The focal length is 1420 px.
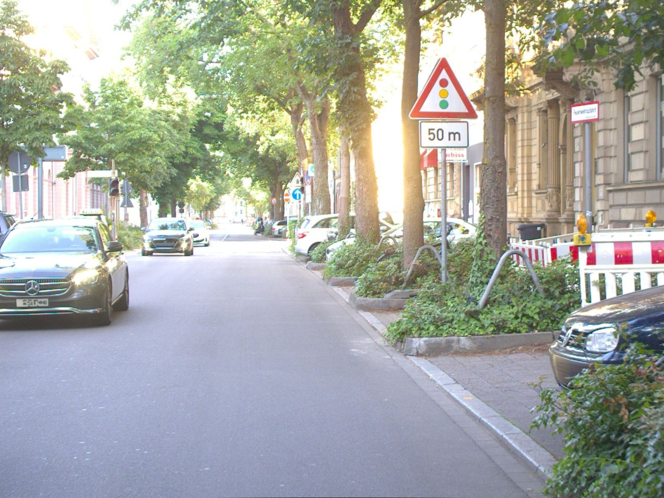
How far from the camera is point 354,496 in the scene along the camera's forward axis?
780 cm

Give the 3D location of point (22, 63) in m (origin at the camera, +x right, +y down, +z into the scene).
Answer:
(-7.79, -4.64, 35.82)

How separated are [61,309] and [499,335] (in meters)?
6.44

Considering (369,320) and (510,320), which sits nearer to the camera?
(510,320)

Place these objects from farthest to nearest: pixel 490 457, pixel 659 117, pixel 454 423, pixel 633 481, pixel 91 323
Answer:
pixel 659 117 > pixel 91 323 > pixel 454 423 > pixel 490 457 > pixel 633 481

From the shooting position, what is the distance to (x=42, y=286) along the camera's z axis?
18637 mm

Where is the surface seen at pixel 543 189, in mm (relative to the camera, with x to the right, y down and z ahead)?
(6225, -1725, 41787)

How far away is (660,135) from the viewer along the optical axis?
2912 cm

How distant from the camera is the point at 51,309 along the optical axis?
18.7 meters

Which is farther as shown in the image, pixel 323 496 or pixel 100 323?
pixel 100 323

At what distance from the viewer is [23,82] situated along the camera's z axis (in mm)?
35407

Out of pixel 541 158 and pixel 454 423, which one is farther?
pixel 541 158

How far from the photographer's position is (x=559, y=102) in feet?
123

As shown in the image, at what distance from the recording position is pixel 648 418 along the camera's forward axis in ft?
22.6

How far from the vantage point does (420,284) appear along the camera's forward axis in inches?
910

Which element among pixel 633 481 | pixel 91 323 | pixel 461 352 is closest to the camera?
pixel 633 481

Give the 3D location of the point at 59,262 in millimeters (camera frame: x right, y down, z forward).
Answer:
(-3624, 170, 18923)

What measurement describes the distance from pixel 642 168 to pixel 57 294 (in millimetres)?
15528

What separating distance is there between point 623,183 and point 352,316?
1234 centimetres

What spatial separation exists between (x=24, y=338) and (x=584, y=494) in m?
11.8

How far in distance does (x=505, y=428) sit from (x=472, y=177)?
45.0 meters

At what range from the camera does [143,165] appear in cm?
6671

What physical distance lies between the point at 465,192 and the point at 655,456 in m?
51.3
